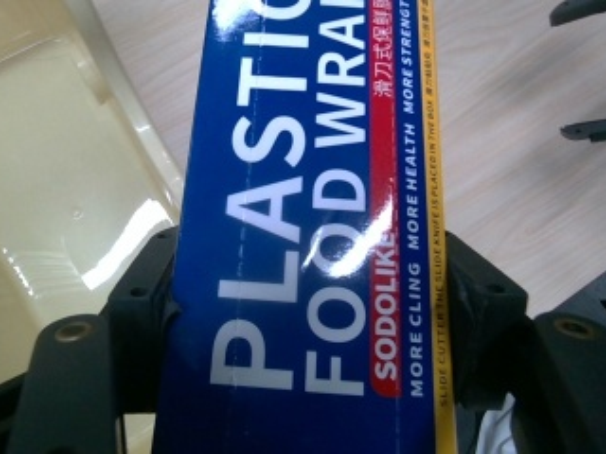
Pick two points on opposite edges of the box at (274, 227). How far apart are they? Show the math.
Real size ≈ 5.4 cm
Opposite edges: (180, 227), (442, 227)
Apparent size = 442 - 180 = 262 px
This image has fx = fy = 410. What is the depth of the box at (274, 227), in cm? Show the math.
Depth = focal length * real size / apparent size = 410 * 5.4 / 262 = 8.5 cm
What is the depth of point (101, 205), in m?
0.339
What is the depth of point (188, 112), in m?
0.356
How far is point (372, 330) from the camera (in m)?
0.079
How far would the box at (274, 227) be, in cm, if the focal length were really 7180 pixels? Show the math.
Depth = focal length * real size / apparent size = 7180 * 5.4 / 262 = 148.0 cm
